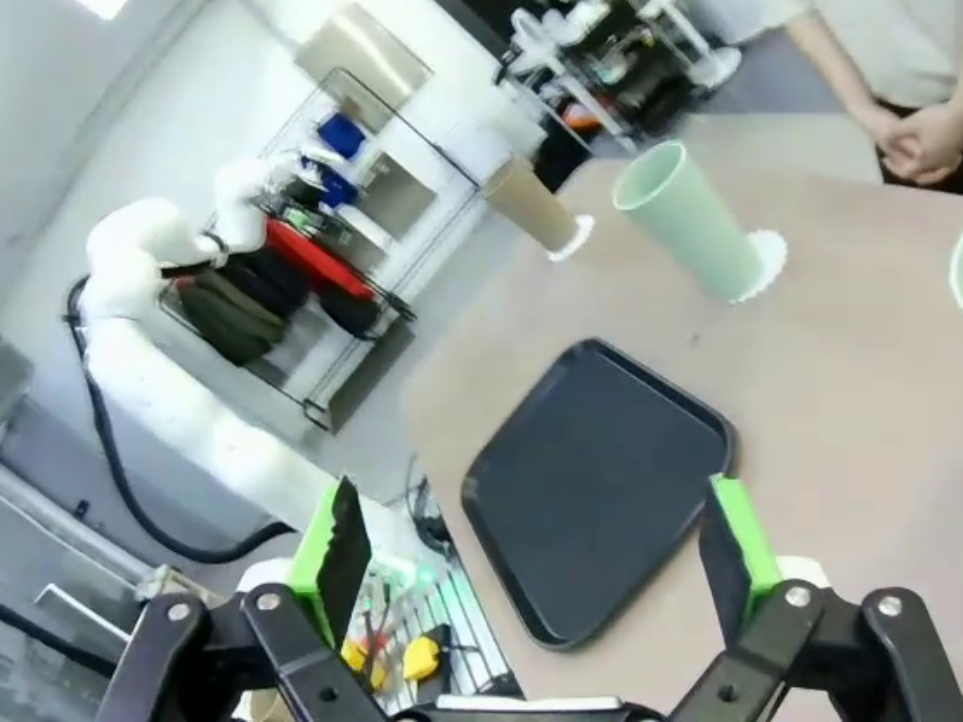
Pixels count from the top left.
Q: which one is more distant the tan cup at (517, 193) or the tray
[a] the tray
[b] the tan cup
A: b
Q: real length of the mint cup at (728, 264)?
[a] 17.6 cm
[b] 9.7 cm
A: a
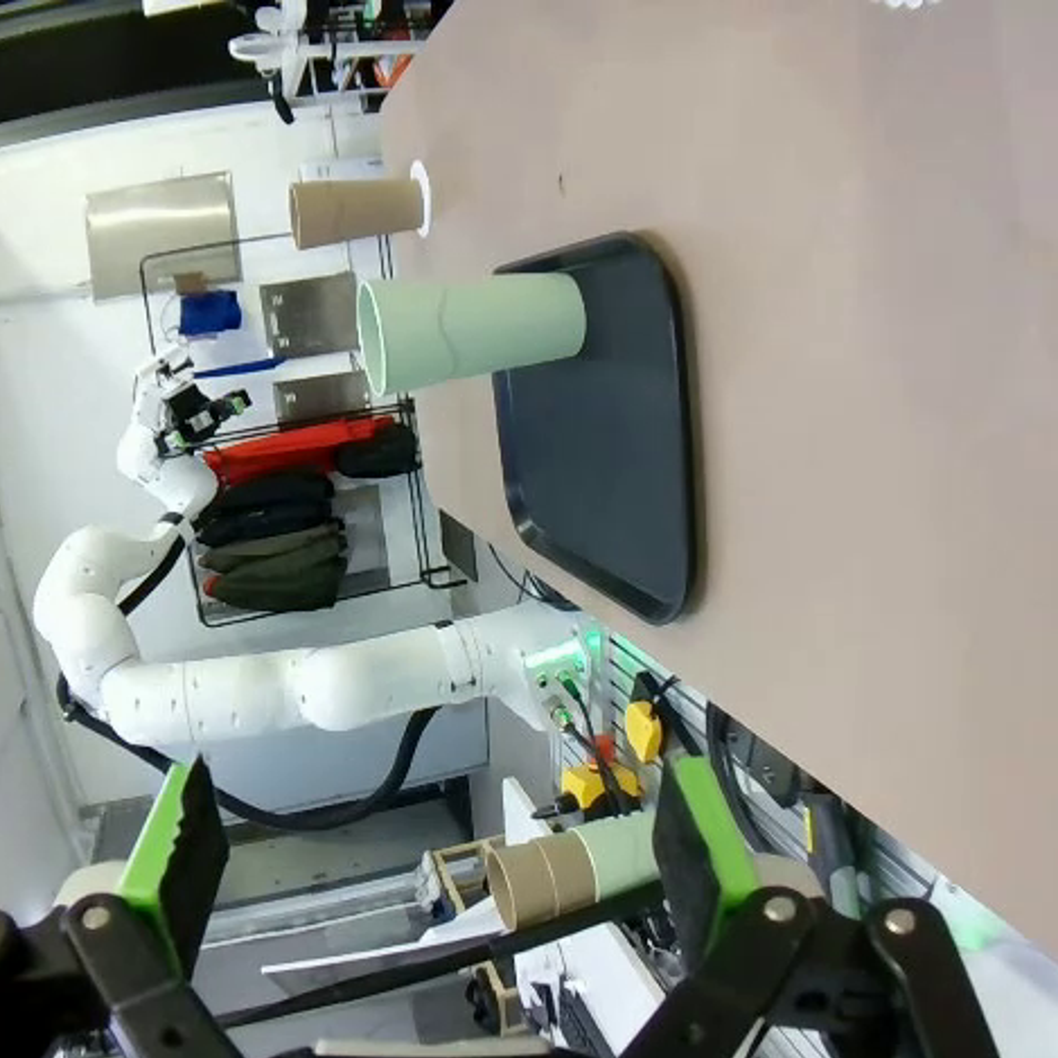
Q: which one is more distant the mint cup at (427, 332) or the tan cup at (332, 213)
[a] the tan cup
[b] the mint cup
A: a
